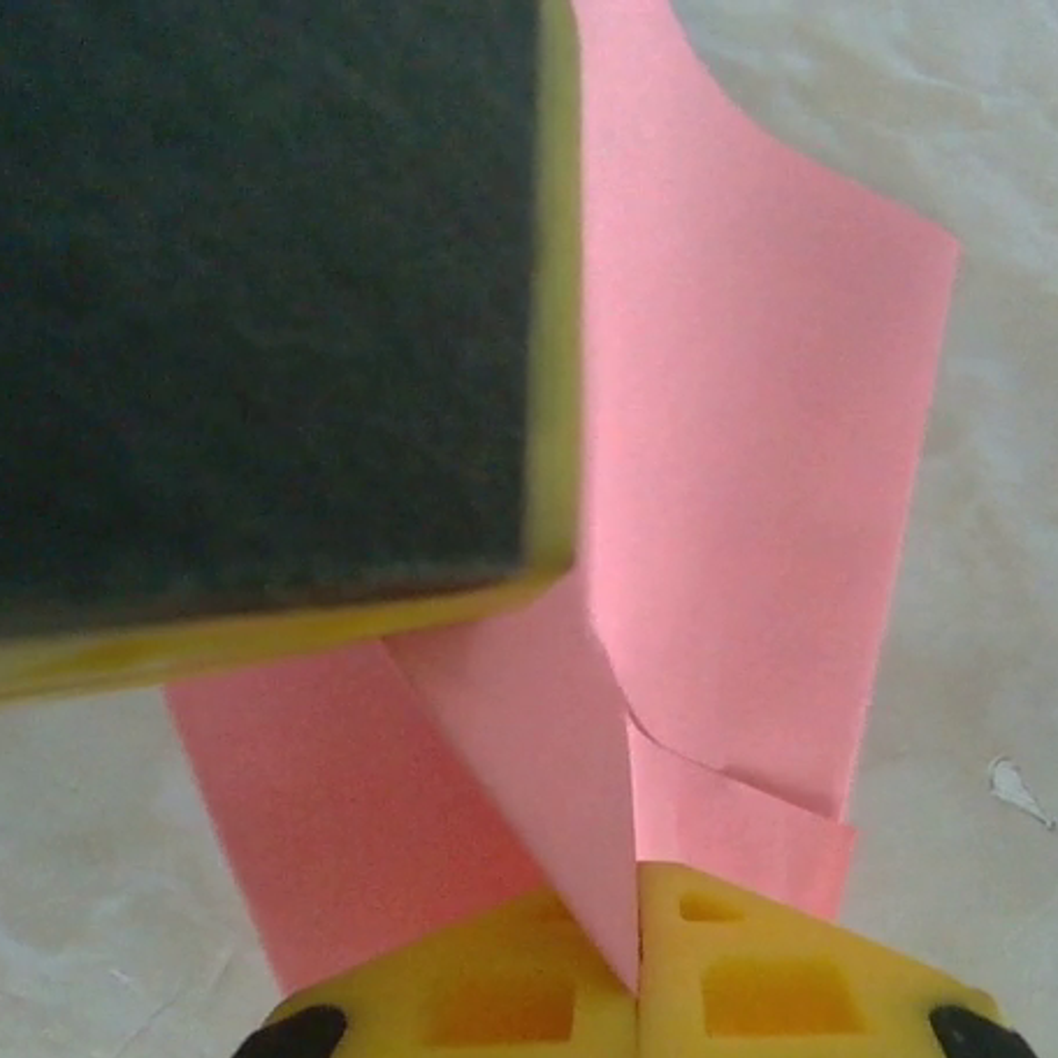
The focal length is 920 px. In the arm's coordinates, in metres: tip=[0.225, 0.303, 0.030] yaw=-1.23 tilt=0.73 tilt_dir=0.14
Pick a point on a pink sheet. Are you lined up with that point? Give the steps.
Pink sheet: at (676, 697)
Spot straight below the gripper: (597, 890)
Error right in the picture ≈ 0.010 m
Error up in the picture ≈ 0.025 m
Picture right, in the arm's axes = (cos(yaw), sin(yaw)) = (cos(-1.23), sin(-1.23)) = (0.334, -0.942)
Picture up, in the arm's axes = (-sin(yaw), cos(yaw)) = (0.942, 0.334)
Move = error right * picture right + error up * picture up = 0.010 * (0.334, -0.942) + 0.025 * (0.942, 0.334) = (0.027, -0.001) m
New position = tip + move = (0.225, 0.303) + (0.027, -0.001) = (0.252, 0.302) m
Distance to move = sqrt(0.027^2 + (-0.001)^2) = 0.027 m
Lined up (within 0.02 m)? 0.027 >= 0.02, so no
